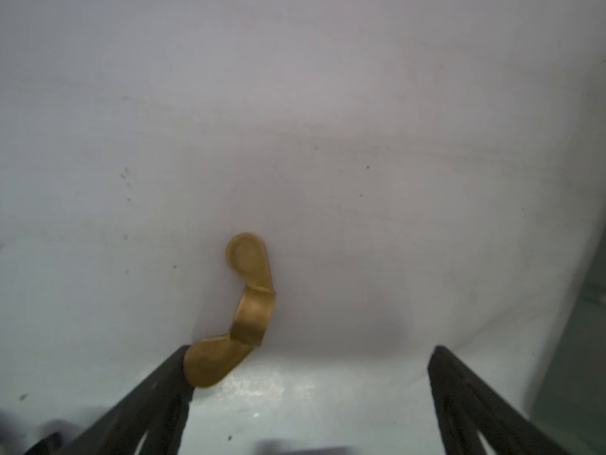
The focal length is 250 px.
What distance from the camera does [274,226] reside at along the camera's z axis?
9.8cm

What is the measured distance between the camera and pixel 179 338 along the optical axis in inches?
3.95

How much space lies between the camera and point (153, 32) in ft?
0.290

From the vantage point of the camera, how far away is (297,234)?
9.9 cm

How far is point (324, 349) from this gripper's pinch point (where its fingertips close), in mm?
9

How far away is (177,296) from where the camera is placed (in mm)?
99

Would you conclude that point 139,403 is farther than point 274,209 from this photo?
No

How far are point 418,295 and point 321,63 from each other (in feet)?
0.307

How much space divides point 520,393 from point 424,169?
0.345 ft

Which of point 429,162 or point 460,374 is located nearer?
point 460,374

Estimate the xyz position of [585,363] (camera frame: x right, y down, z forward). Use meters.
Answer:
(0.130, 0.058, 0.113)

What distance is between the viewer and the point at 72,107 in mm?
89

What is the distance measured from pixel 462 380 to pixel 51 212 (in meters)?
0.144

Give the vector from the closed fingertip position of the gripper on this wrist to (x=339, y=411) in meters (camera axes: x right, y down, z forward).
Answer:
(0.011, 0.024, 0.011)

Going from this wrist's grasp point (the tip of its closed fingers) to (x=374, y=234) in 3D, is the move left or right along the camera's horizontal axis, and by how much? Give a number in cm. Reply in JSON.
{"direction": "right", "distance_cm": 2.4}

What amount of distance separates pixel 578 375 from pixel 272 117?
0.172 m

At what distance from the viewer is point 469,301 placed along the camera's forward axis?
107 mm

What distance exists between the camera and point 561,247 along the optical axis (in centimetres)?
10.7

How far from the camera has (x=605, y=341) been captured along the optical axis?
4.29 inches

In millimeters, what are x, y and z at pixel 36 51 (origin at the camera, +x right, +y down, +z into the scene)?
(-89, -55, 87)

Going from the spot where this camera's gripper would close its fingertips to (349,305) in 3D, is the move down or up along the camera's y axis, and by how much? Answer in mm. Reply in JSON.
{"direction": "up", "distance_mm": 18}

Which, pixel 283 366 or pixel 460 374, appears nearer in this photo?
pixel 460 374

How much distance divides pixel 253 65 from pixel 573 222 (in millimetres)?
147

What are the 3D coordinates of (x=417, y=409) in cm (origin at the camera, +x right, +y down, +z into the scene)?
(5.0, 7.3, 11.0)

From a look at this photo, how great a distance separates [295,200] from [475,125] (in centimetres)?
7.8
